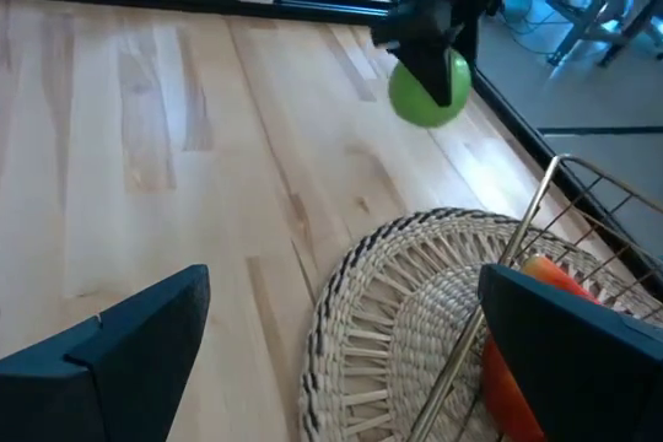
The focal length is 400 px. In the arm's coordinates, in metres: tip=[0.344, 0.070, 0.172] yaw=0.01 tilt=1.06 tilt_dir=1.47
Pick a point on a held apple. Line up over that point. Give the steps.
Held apple: pixel (429, 90)
Going straight down, the gripper lands at: (274, 434)
Error right in the image: about 0.110 m
Error up in the image: about 0.270 m
Image right, in the arm's axes = (cos(yaw), sin(yaw)) = (cos(0.01), sin(0.01)) = (1.000, 0.010)
Image up, in the arm's axes = (-sin(yaw), cos(yaw)) = (-0.010, 1.000)
Move = error right * image right + error up * image up = 0.110 * (1.000, 0.010) + 0.270 * (-0.010, 1.000) = (0.107, 0.271) m
Goal = tip + move = (0.344, 0.070) + (0.107, 0.271) = (0.451, 0.341) m
Distance to move = sqrt(0.107^2 + 0.271^2) = 0.291 m
Already lined up (within 0.02 m)? 0.291 >= 0.02, so no
